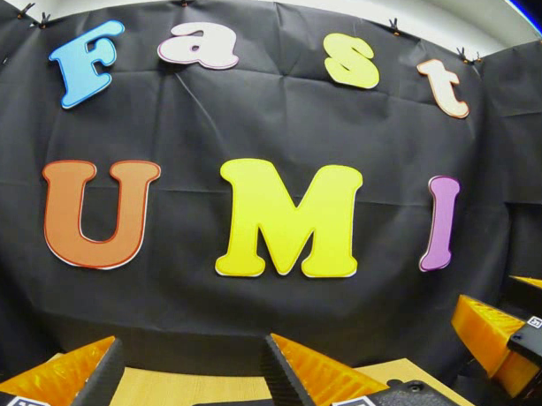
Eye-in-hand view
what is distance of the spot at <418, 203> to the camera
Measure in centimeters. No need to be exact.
74 cm

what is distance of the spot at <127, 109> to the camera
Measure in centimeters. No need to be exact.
65 cm

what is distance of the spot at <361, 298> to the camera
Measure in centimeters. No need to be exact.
67 cm

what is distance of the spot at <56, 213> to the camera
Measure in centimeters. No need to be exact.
56 cm

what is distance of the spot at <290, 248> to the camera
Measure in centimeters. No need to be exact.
65 cm

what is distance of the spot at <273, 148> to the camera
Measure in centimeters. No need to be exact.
69 cm

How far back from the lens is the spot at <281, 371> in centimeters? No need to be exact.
10 cm

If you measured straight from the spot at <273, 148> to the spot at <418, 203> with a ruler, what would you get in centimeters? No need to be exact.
45 cm

